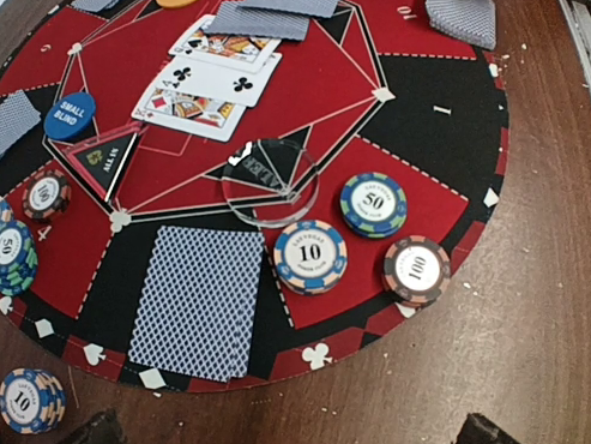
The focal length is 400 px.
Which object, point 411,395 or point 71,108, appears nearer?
point 411,395

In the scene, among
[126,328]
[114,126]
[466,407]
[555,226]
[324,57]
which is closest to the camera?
[466,407]

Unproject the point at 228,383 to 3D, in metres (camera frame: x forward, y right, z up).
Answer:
(0.205, -0.036, -0.087)

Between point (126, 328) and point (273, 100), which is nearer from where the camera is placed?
point (126, 328)

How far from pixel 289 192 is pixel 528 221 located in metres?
0.16

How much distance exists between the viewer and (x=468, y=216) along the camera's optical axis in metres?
0.24

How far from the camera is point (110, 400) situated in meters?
0.20

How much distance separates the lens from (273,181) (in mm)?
251

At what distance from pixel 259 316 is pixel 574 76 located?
1.144 ft

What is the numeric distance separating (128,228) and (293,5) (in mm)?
238

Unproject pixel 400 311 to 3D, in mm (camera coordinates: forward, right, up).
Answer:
(219, 60, -50)

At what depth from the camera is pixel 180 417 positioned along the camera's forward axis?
20.0 centimetres

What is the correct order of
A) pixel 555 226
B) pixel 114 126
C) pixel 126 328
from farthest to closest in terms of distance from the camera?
pixel 114 126 → pixel 555 226 → pixel 126 328

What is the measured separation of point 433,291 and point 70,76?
13.45 inches

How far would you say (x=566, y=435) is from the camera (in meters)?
0.18

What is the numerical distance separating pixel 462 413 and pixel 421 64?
254 millimetres

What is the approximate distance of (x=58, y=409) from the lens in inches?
7.62

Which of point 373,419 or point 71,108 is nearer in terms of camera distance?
point 373,419

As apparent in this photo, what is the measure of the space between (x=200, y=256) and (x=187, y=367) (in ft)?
0.22

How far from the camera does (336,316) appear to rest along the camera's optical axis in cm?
22.0

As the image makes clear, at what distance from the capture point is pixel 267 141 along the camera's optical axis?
0.26m

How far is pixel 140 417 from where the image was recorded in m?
0.20

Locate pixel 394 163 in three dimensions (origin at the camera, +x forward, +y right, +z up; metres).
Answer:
(0.259, 0.066, 0.038)
